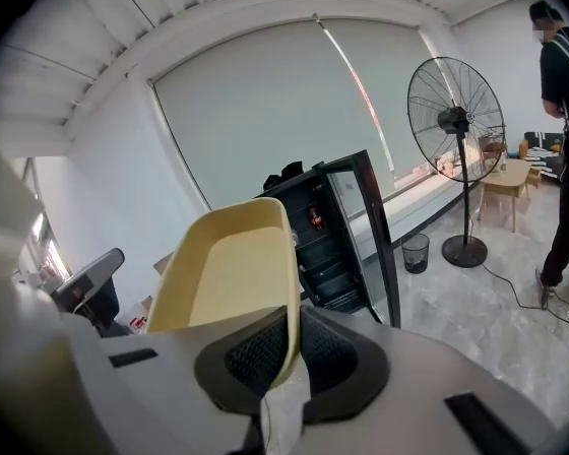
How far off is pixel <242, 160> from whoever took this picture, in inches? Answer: 45.4in
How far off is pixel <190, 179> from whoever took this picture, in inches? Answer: 44.2in
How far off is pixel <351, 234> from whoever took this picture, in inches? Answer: 26.6in
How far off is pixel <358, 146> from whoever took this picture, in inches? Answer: 46.4in
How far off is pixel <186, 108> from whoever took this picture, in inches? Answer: 38.6in
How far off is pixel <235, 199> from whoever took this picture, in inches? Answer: 48.4in
